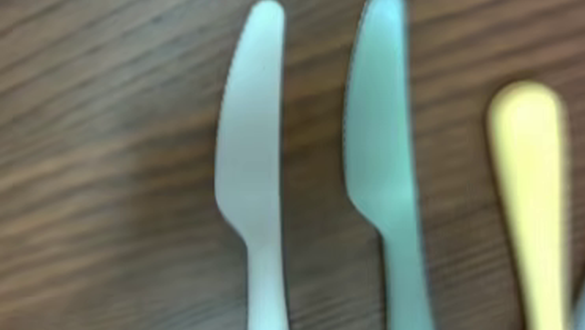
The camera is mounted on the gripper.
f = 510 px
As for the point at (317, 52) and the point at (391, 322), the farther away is the point at (391, 322).
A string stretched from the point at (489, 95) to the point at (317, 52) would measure 6 centimeters.
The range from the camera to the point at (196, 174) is 18 centimeters.
